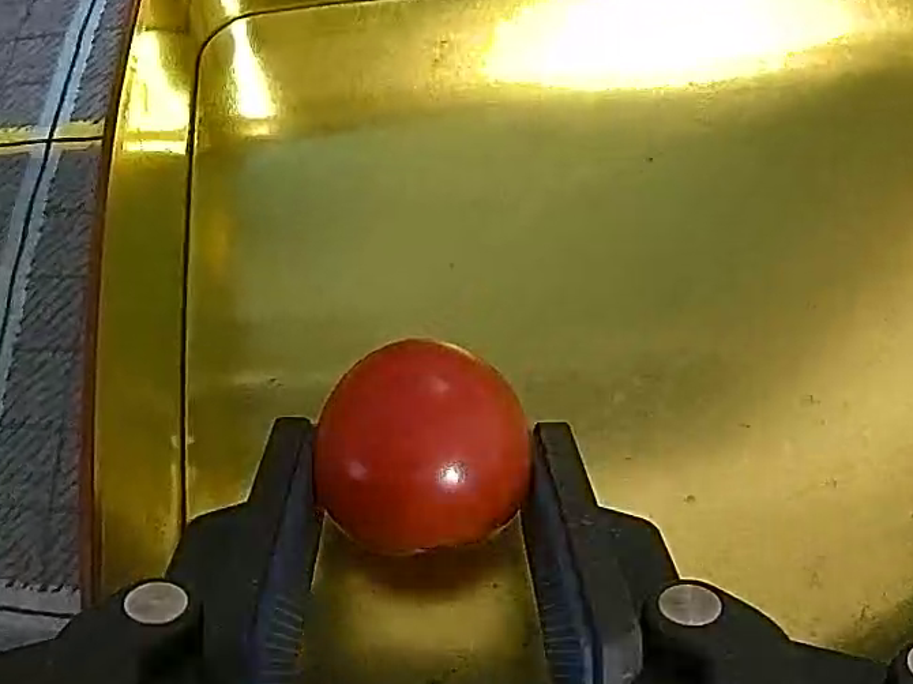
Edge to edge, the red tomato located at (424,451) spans 2.8 cm.
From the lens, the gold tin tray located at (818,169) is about 17.6 cm away.
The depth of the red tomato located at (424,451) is 10.2 cm.
